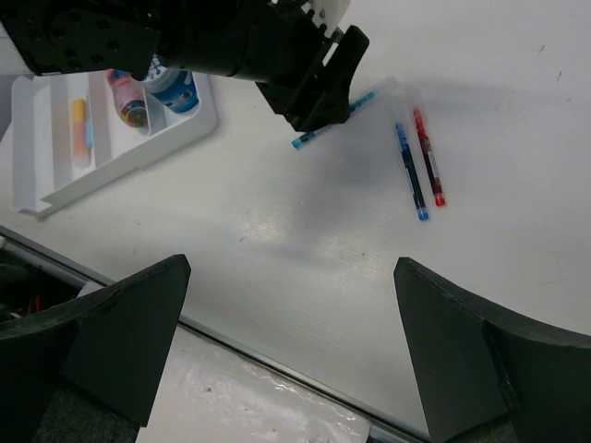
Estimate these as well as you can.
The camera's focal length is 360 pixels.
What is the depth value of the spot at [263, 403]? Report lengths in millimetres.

Approximately 369 millimeters

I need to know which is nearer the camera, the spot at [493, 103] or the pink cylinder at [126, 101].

The spot at [493, 103]

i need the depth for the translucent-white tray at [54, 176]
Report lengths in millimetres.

Approximately 531 millimeters

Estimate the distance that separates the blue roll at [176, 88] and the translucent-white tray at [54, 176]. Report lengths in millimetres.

Approximately 237 millimeters

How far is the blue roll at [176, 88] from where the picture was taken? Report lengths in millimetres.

Approximately 473 millimeters

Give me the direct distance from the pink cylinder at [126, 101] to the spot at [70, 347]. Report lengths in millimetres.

Approximately 496 millimeters

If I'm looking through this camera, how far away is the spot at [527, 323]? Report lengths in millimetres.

Approximately 81 millimeters

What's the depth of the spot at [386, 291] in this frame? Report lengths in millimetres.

Approximately 362 millimeters

